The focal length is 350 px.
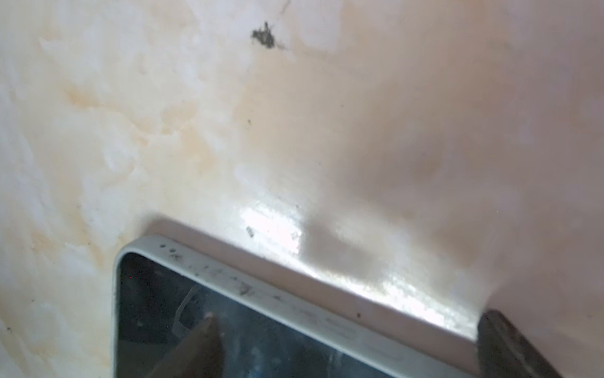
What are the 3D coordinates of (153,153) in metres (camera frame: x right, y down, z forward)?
(-0.051, -0.013, 0.134)

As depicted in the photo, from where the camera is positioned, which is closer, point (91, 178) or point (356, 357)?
point (356, 357)

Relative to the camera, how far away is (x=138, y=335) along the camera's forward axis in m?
0.15

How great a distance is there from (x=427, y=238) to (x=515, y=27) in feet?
0.18

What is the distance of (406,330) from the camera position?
107 millimetres

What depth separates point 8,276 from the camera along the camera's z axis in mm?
202

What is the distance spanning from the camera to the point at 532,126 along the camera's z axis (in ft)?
0.25

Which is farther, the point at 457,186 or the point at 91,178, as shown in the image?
the point at 91,178

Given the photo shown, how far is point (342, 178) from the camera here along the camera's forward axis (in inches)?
4.02

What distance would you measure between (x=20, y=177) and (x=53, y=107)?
0.04 metres

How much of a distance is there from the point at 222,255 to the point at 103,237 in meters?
0.06

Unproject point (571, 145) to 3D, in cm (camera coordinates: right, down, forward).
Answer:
(6.2, -0.9, 7.3)

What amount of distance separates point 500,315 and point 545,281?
1.4cm

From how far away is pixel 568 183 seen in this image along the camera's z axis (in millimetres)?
75

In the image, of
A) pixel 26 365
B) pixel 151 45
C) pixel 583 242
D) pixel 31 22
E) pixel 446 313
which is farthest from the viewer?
pixel 26 365

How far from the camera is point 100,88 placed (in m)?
0.14

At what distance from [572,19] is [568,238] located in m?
0.05

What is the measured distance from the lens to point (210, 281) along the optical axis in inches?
4.87

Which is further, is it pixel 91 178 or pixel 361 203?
pixel 91 178

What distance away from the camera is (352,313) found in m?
0.11

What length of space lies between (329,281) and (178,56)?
0.270 feet

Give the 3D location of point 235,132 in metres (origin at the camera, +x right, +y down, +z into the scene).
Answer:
(-0.020, -0.017, 0.115)

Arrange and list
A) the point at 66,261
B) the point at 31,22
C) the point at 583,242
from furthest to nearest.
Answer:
the point at 66,261
the point at 31,22
the point at 583,242
